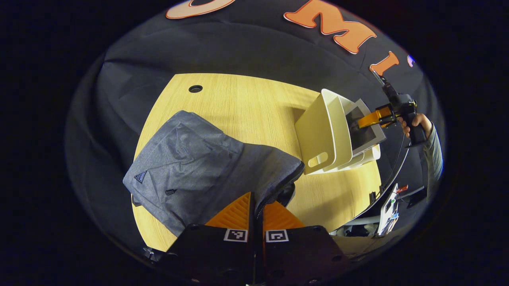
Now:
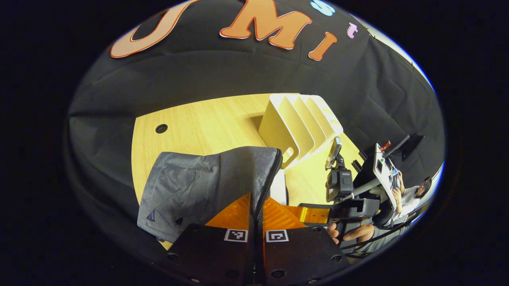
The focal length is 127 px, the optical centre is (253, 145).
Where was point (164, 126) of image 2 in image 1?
[199, 87]
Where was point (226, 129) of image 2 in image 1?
[262, 110]
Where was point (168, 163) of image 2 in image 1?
[184, 125]
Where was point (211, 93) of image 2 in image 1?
[260, 71]
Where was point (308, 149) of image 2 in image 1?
[342, 162]
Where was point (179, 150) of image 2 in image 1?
[203, 115]
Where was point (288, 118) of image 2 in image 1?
[332, 120]
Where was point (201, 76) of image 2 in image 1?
[255, 50]
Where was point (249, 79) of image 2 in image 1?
[304, 69]
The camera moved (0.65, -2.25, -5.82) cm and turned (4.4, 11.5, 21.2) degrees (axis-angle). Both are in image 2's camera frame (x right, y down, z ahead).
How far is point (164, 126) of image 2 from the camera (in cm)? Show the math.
In image 1: (199, 87)
Lens distortion: too large to triangulate
Depth by eye: about 43.6 cm
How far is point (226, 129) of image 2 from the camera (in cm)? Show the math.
In image 1: (262, 110)
Lens distortion: too large to triangulate
Depth by eye: about 50.6 cm
